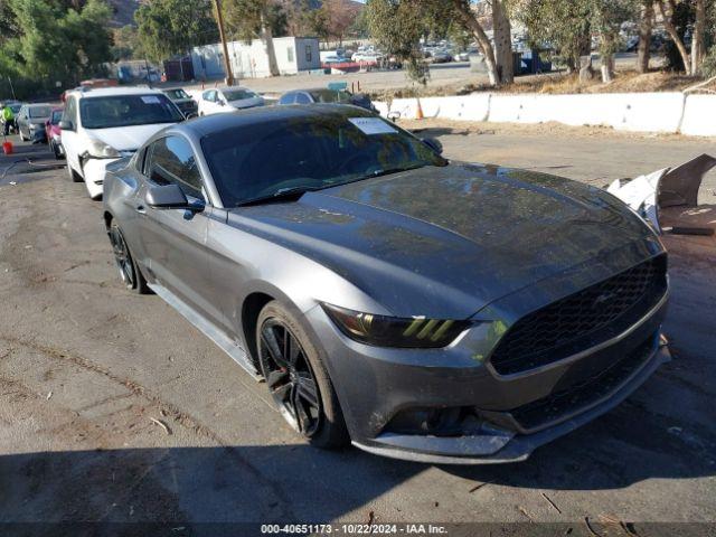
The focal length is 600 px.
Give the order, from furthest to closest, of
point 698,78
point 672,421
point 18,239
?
point 698,78
point 18,239
point 672,421

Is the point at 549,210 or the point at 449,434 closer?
the point at 449,434

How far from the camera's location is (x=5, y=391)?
420 cm

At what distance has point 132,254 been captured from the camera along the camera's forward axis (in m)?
5.48

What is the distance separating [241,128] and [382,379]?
236 cm

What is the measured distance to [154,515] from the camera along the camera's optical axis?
2844 millimetres

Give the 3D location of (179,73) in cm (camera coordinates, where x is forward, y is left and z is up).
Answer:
(7356, 2200, 2407)

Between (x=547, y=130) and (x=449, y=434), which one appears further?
(x=547, y=130)

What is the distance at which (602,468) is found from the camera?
9.36 ft

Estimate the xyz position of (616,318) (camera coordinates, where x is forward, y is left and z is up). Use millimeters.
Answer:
(2826, -1227, -236)

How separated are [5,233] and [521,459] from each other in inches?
357

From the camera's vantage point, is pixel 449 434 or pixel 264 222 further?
pixel 264 222

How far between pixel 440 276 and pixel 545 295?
44 cm

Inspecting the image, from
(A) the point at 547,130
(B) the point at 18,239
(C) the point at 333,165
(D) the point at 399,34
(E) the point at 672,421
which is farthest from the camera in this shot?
(D) the point at 399,34

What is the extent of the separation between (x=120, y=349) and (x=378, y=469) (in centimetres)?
264

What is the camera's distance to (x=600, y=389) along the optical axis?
2805 millimetres

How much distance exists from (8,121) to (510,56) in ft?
75.1

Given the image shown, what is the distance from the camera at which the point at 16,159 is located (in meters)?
19.3

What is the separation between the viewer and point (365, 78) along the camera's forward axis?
4706cm

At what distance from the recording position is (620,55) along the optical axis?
144 ft

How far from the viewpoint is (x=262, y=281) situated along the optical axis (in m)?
3.09

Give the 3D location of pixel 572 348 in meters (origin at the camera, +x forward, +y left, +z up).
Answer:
(2.61, -0.94, -0.35)

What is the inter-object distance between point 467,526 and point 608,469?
776mm
